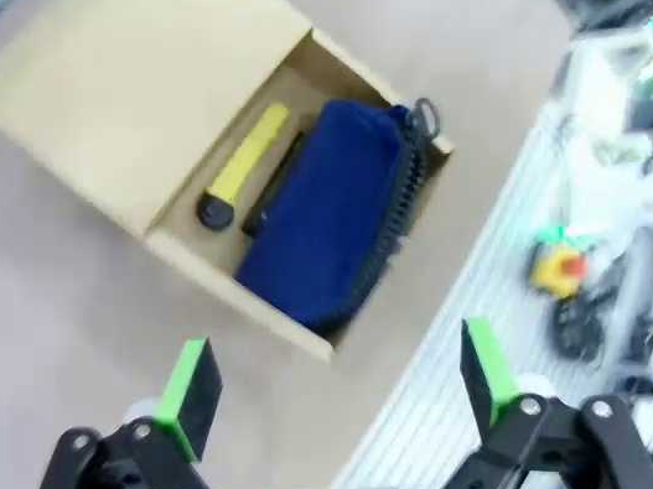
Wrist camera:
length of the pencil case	20.7 centimeters
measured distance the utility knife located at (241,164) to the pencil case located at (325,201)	9.7 centimeters
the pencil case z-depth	38.3 centimeters
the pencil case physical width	11.2 centimeters
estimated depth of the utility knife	42.1 centimeters
